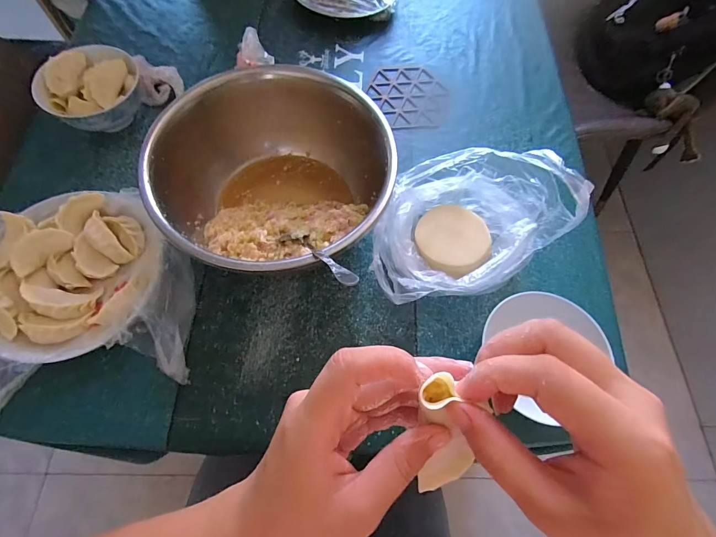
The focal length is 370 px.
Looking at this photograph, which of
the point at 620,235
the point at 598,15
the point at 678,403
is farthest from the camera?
the point at 620,235

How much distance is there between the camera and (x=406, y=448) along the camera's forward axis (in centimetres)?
16.8

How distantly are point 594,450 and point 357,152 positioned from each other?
15.52 inches

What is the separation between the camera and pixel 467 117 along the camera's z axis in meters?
0.548

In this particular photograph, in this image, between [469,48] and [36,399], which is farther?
[469,48]

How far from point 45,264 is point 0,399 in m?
0.139

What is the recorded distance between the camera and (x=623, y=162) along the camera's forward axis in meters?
1.142

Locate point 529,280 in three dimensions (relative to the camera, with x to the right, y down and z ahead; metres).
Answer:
(0.211, 0.015, 0.450)

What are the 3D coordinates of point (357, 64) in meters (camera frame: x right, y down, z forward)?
(-0.001, -0.327, 0.586)

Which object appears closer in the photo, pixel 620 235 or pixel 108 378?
pixel 108 378

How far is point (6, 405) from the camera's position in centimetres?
34.3

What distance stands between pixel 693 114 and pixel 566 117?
0.545 metres

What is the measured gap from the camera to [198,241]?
0.423 m

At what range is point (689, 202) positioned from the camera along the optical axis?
1.138 m

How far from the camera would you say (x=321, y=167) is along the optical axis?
50.0 cm

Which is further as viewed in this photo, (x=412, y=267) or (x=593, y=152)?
(x=593, y=152)

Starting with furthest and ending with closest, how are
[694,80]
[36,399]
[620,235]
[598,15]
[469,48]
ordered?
[620,235]
[598,15]
[694,80]
[469,48]
[36,399]

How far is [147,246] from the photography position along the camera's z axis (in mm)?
429

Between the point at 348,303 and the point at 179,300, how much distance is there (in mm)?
182

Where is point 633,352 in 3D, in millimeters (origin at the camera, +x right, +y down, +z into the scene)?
(972, 295, 1291)

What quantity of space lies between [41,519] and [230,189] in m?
1.164

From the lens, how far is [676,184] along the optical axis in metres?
1.168

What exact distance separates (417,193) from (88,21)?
2.102 ft
